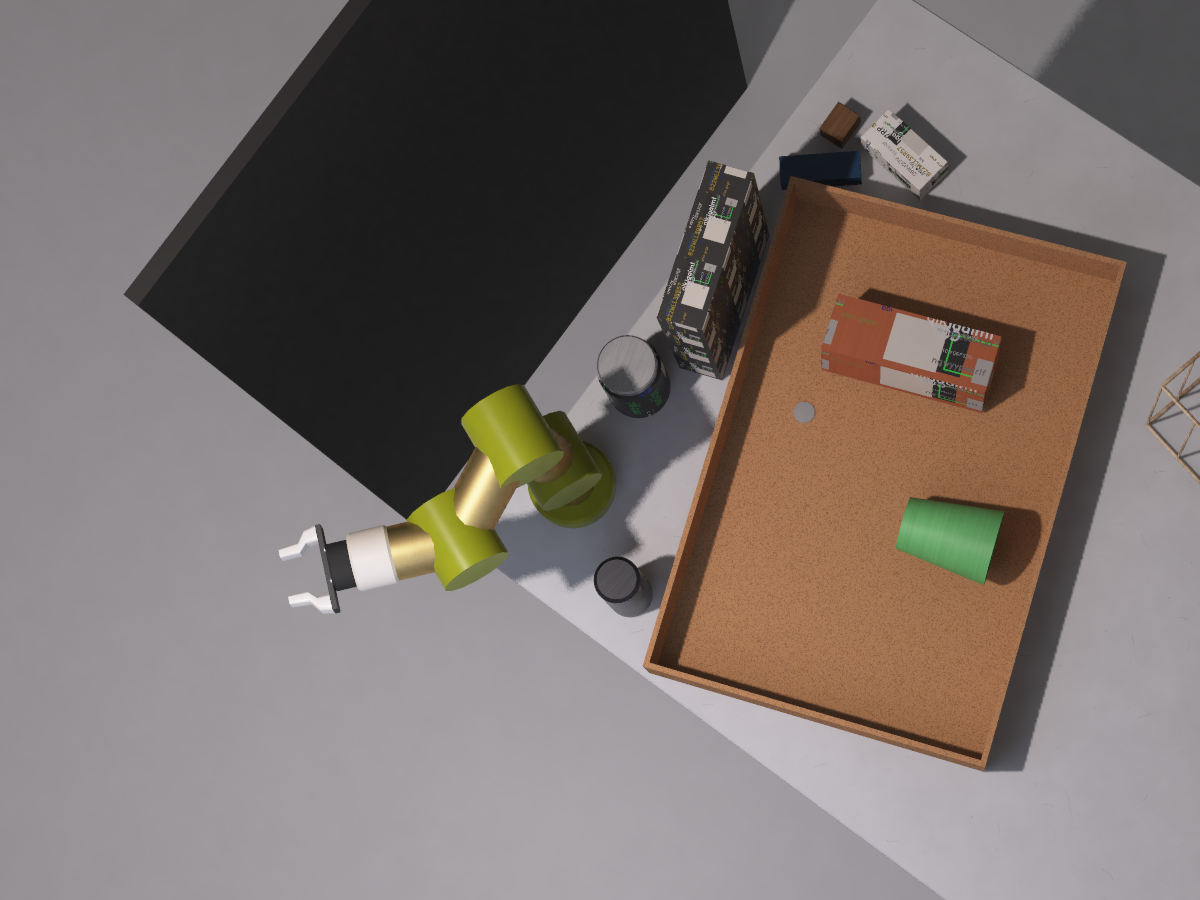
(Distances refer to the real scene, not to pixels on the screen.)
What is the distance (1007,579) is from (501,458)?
2.147 feet

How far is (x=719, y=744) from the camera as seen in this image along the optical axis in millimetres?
3867

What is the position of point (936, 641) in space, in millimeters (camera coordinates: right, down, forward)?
(387, 220, 2941)

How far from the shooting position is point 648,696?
12.778ft

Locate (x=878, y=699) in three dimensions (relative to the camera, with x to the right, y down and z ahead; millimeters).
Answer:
(320, 287, 2937)

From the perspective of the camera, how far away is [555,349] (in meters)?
4.018

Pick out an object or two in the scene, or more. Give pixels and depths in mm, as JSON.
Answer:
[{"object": "box", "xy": [714, 270], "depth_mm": 2798}]

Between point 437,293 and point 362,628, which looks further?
point 362,628

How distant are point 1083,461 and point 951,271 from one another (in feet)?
0.898

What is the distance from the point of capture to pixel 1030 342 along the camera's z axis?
2.992 metres

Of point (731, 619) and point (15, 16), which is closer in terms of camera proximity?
point (731, 619)

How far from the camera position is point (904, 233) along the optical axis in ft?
9.964

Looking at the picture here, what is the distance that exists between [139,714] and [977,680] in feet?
5.177

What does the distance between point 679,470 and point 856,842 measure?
1012 millimetres

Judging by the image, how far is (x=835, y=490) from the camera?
2989mm

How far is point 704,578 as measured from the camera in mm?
2990

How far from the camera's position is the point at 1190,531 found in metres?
2.929
